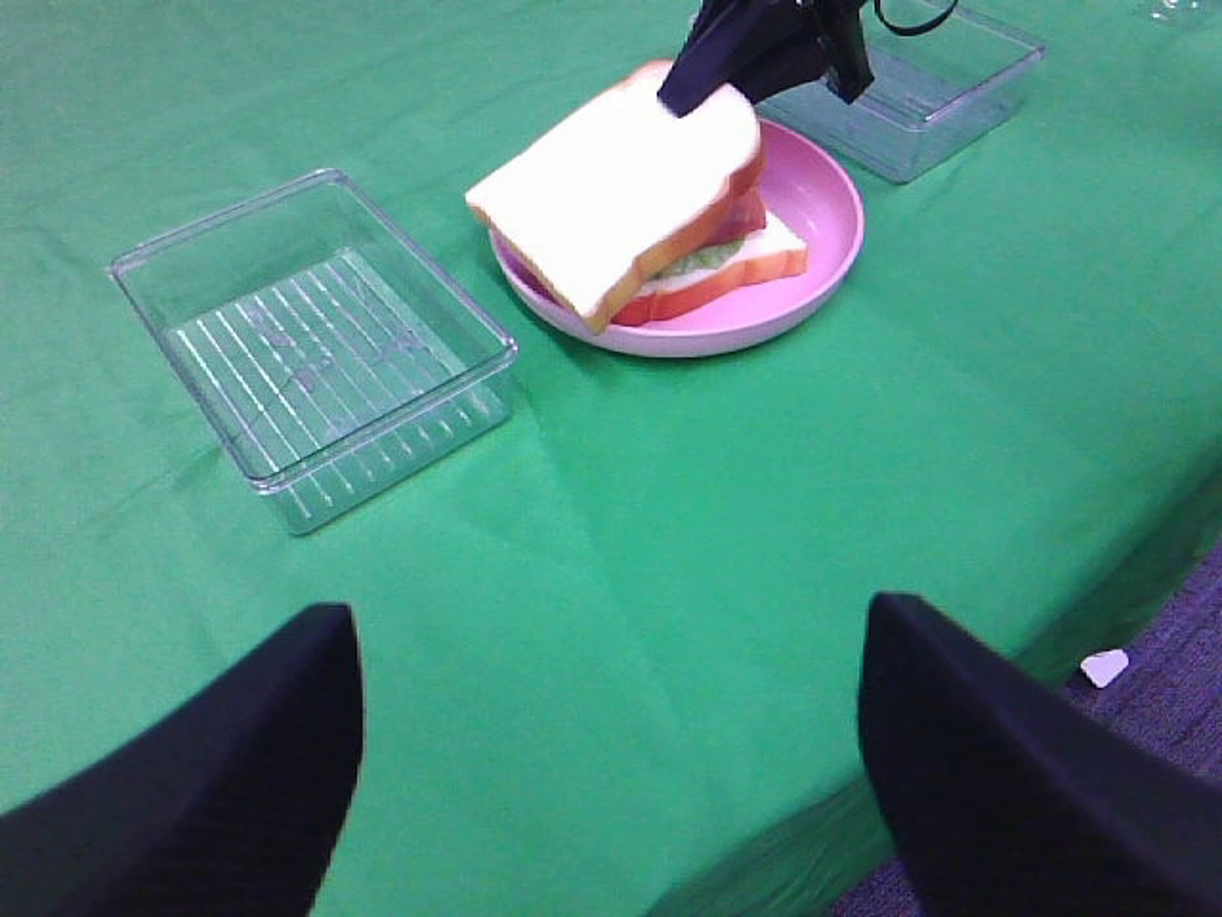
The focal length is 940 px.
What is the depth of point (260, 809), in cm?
8.9
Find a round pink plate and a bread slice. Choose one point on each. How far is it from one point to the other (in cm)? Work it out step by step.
Round pink plate: pixel (808, 190), depth ≈ 56.6 cm
Bread slice: pixel (625, 186), depth ≈ 47.2 cm
Offset in the image plane ≈ 11.3 cm
Depth offset = 56.6 − 47.2 = 9.4 cm
Total distance = √(offset in the image plane² + depth offset²) = √(11.3² + 9.4²) = 14.7 cm
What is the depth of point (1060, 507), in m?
0.43
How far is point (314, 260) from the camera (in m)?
0.56
